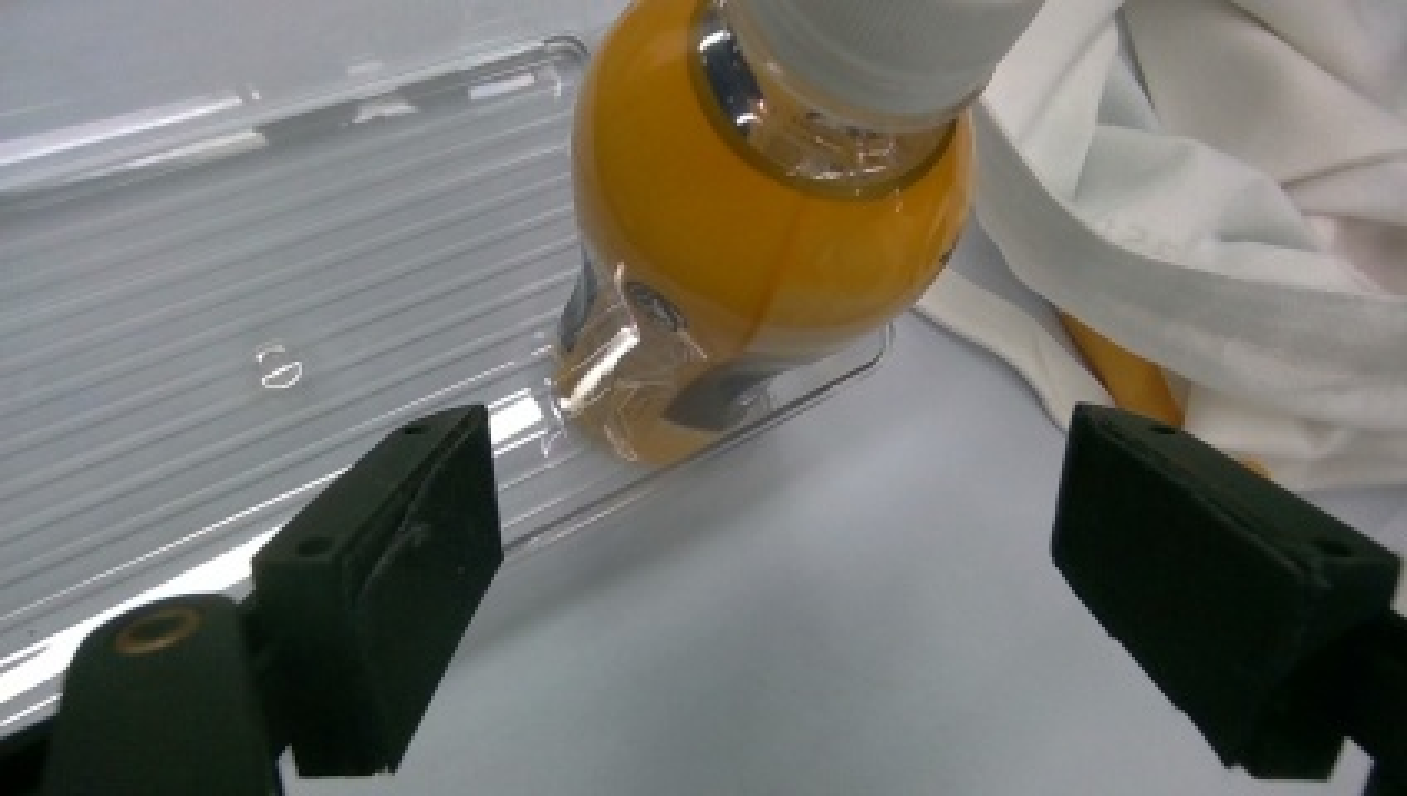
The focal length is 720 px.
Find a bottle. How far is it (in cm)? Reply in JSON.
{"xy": [774, 131], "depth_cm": 8.2}
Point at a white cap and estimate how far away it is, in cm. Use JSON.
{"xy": [900, 58], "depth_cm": 7.0}
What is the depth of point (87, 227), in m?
0.198
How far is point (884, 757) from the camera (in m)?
0.214
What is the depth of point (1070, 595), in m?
0.241
